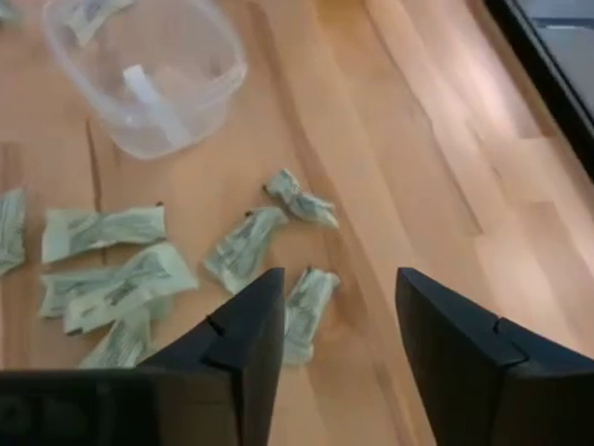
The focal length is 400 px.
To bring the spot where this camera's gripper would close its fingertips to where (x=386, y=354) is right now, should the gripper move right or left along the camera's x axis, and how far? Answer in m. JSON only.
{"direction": "right", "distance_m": 0.035}

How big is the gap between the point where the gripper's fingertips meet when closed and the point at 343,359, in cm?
11.7

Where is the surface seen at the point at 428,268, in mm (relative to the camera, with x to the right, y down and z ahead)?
(82, 28, 247)

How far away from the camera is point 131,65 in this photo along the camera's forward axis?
0.259 meters

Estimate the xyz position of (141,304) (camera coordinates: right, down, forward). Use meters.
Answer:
(-0.071, 0.037, 0.188)

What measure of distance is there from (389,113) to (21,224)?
0.237 meters

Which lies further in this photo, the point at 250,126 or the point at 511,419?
the point at 250,126

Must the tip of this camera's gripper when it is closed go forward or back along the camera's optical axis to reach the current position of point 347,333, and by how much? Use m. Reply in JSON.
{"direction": "forward", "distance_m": 0.110}

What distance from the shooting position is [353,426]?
0.654 feet

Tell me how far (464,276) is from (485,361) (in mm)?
203

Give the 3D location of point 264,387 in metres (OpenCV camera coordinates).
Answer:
(-0.006, 0.032, 0.080)

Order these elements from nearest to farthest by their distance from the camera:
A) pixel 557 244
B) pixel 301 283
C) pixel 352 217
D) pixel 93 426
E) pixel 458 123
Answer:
pixel 93 426
pixel 301 283
pixel 352 217
pixel 557 244
pixel 458 123

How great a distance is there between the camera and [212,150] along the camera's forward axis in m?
0.248

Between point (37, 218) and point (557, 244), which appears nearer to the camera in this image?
point (37, 218)

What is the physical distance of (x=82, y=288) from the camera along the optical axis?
191mm

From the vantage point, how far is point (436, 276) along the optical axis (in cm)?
24.6

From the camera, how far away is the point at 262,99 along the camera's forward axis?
273 mm

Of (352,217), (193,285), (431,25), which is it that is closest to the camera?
(193,285)

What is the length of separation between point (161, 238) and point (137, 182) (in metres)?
0.039

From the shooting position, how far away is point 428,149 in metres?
0.289

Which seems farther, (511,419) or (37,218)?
(37,218)

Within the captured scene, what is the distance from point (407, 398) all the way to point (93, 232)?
7.21 inches

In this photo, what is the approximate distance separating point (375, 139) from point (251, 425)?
0.784 ft

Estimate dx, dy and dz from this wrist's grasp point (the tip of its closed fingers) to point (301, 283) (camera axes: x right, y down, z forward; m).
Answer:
(-0.012, 0.014, 0.110)

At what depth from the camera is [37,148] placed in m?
0.224

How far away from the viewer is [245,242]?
217 mm

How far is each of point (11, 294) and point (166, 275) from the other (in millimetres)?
71
